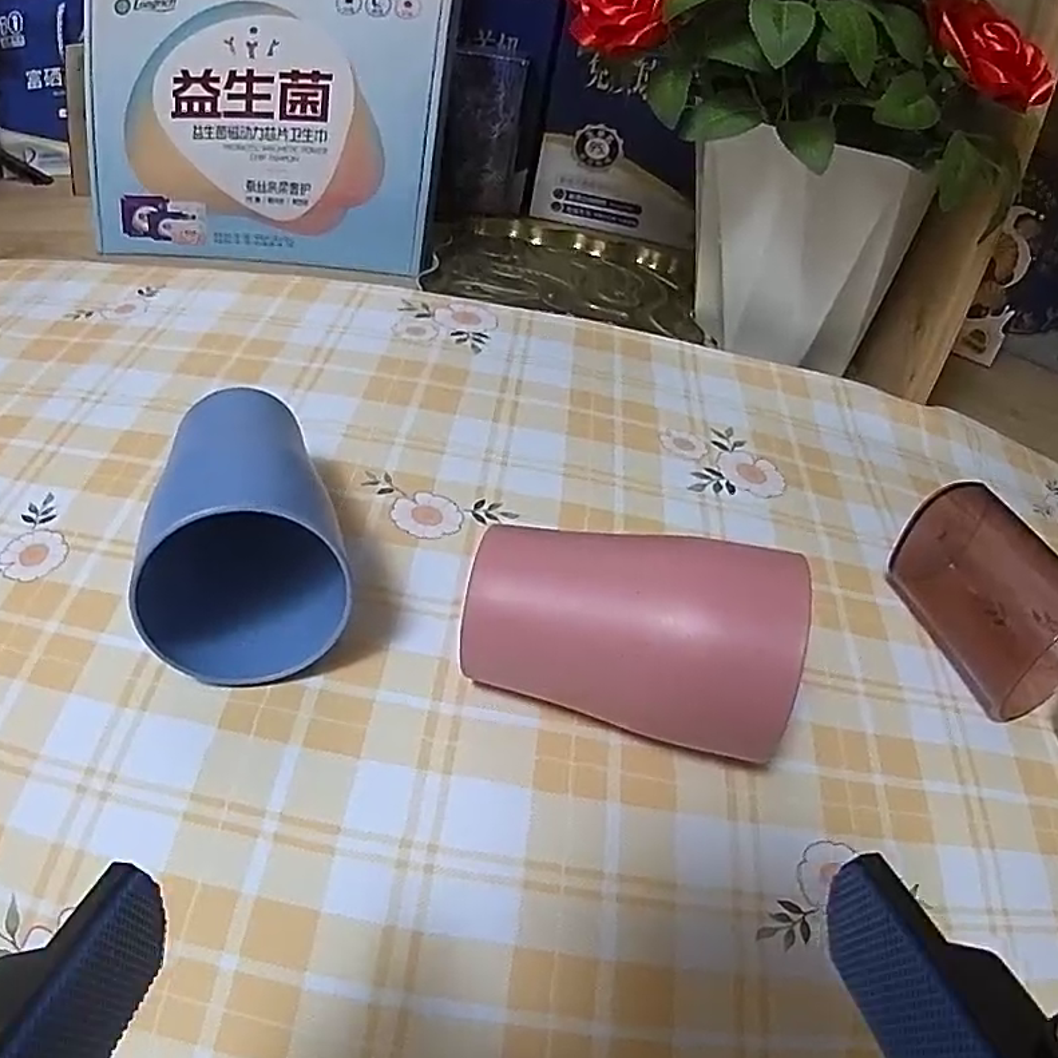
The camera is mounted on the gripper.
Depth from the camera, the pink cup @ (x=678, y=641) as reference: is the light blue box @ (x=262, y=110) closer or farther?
farther

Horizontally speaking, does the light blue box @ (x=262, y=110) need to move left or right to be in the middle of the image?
right

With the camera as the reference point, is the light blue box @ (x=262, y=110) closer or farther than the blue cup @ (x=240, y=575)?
farther

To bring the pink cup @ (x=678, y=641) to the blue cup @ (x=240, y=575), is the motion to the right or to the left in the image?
left

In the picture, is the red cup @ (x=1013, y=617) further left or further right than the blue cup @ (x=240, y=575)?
right

